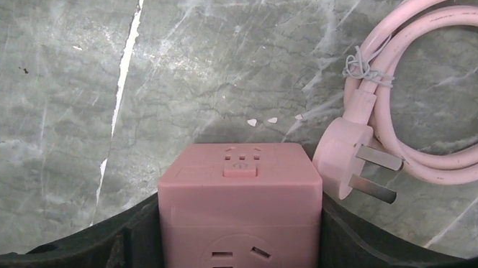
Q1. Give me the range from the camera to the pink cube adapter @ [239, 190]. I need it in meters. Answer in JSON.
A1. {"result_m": 0.107}

